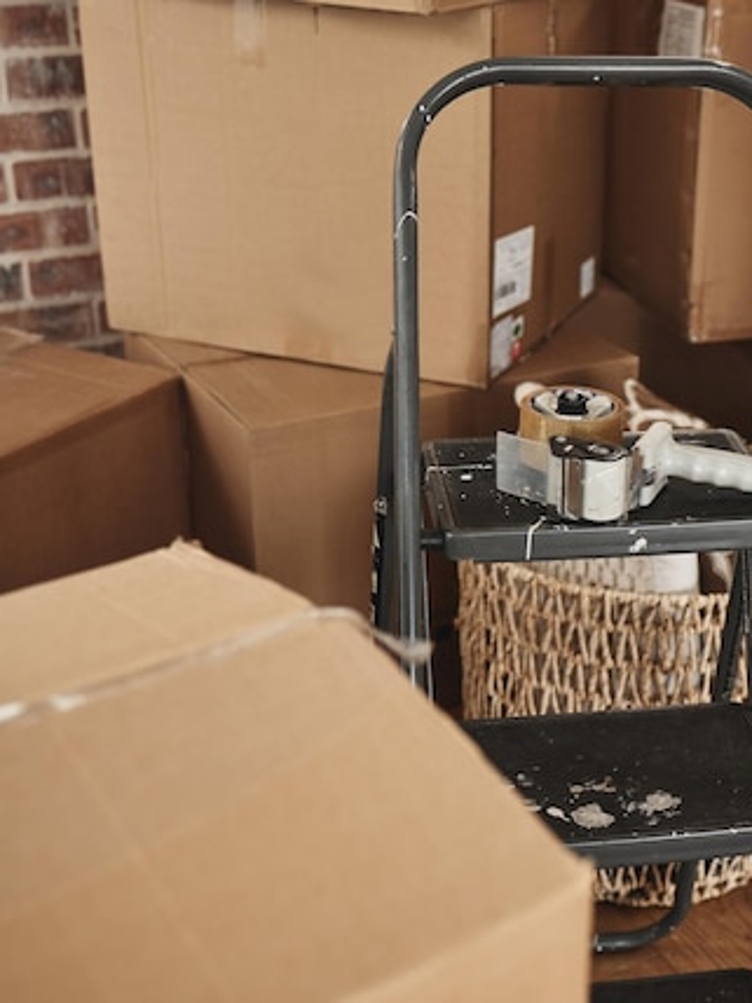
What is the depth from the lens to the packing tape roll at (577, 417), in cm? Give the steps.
Edges: (517, 411), (626, 413)
Physical span across the line of sight ~ 9.1 cm
Span in the image = sqrt((626 - 517)**2 + (413 - 411)**2) = 109 px
Focal length ~ 1580 px
Distance from the camera = focal length * physical span / span in the image = 1580 * 9.1 / 109 = 131.9 cm
